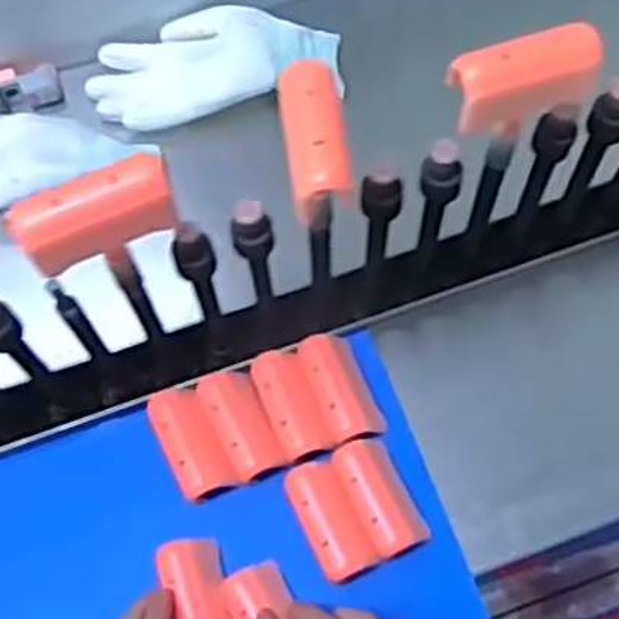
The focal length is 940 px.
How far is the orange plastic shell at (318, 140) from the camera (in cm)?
47.0
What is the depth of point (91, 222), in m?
0.450
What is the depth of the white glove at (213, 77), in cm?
77.8
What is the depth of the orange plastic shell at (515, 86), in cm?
49.2
